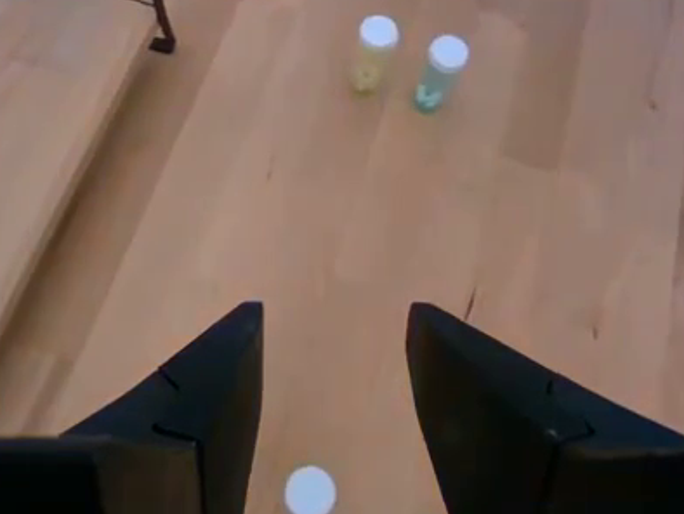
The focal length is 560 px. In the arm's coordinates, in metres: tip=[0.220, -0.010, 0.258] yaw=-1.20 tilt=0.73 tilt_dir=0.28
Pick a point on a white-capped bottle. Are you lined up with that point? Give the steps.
White-capped bottle: at (311, 494)
Where the gripper would land if it went straight down: (269, 423)
Gap right in the picture: about 0.020 m
Gap up in the picture: about -0.039 m
Picture right, in the arm's axes = (cos(yaw), sin(yaw)) = (cos(-1.20), sin(-1.20)) = (0.362, -0.932)
Picture up, in the arm's axes = (-sin(yaw), cos(yaw)) = (0.932, 0.362)
Move = gap right * picture right + gap up * picture up = 0.020 * (0.362, -0.932) + (-0.039) * (0.932, 0.362) = (-0.029, -0.033) m
New position = tip + move = (0.220, -0.010) + (-0.029, -0.033) = (0.191, -0.043) m
Distance to move = sqrt((-0.029)^2 + (-0.033)^2) = 0.044 m
Lined up (within 0.02 m)? 0.044 >= 0.02, so no
